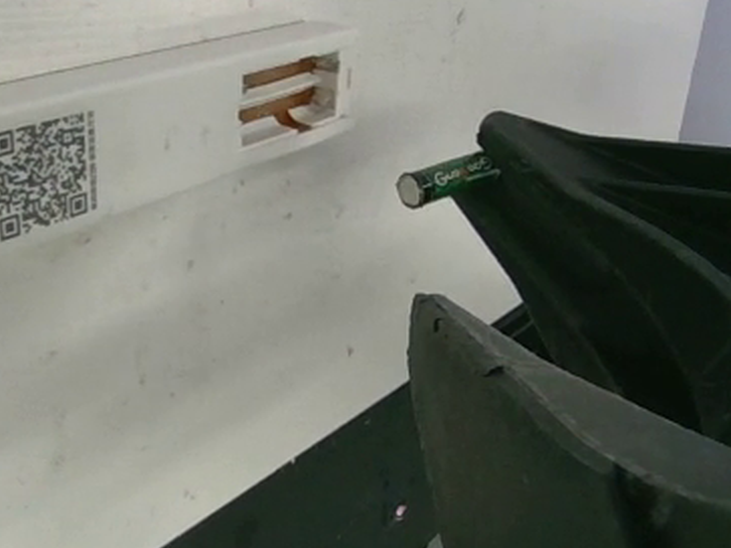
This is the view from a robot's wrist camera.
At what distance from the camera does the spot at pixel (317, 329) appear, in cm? The camera is 36 cm from the spot at pixel (317, 329).
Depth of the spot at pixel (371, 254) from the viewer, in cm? 37 cm, roughly.
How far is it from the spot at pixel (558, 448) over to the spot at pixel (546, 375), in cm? I get 2 cm.
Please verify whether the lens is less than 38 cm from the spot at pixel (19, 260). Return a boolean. true
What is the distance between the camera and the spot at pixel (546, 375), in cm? 11 cm.
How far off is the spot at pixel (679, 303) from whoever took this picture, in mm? 204 mm, roughly.
